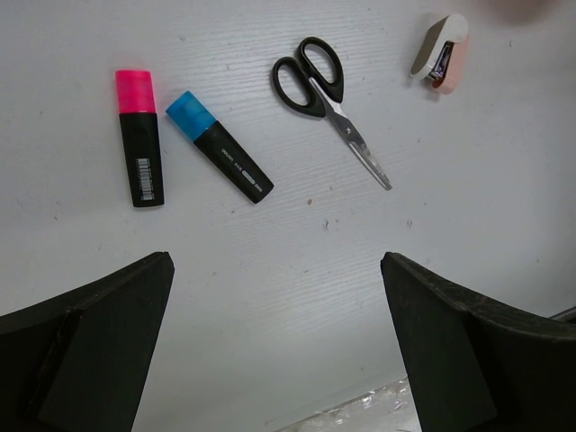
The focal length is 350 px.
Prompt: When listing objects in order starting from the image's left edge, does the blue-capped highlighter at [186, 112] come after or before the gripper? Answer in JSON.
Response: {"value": "before"}

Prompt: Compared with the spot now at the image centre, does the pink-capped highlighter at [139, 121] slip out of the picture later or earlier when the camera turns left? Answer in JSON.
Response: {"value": "later"}

